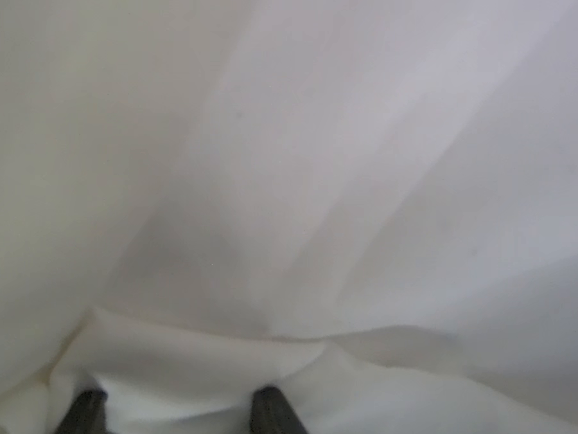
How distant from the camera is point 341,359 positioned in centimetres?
11.1

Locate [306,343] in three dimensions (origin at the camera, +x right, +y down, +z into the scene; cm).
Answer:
(0.3, 2.7, 10.7)

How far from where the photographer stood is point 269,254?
0.093m

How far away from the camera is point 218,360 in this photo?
99 mm

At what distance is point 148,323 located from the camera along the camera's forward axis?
9.2 centimetres

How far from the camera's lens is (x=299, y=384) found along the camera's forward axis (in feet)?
0.357

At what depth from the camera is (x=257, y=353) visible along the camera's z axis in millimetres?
102

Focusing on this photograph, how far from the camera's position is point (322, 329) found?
0.106 m

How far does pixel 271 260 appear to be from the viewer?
94 mm

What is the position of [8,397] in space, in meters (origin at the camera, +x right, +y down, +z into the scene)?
(-0.061, 0.037, 0.087)

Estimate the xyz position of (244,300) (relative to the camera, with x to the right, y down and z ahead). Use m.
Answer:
(-0.011, 0.017, 0.098)

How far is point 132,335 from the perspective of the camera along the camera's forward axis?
9.1cm
